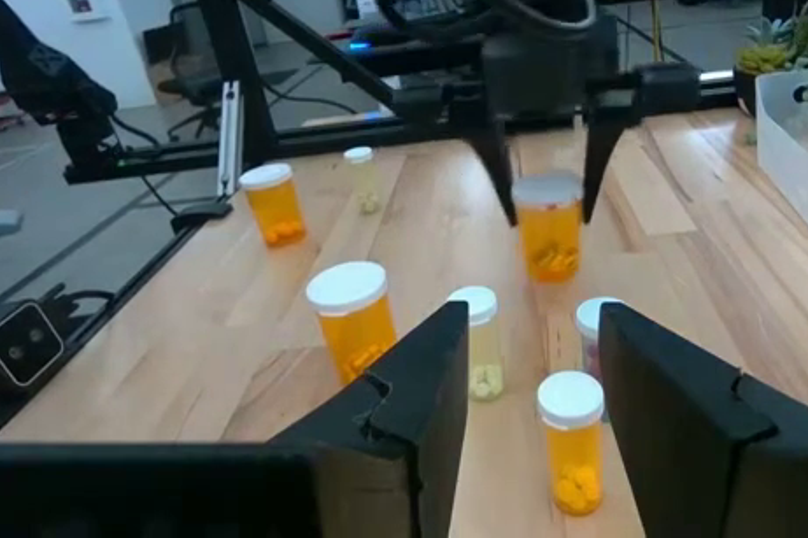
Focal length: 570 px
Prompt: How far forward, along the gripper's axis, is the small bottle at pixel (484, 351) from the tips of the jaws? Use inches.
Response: 6.4 in

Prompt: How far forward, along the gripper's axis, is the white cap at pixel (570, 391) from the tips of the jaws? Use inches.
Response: 3.7 in

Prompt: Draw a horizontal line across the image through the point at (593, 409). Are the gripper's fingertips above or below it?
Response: above

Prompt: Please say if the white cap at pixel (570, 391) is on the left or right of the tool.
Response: right

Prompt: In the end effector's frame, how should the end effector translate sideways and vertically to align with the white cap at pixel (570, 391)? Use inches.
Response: 0.9 in right and 3.5 in down

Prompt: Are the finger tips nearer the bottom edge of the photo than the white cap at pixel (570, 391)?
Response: no

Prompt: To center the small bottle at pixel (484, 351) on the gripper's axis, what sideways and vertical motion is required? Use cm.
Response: 1.3 cm left and 11.4 cm down

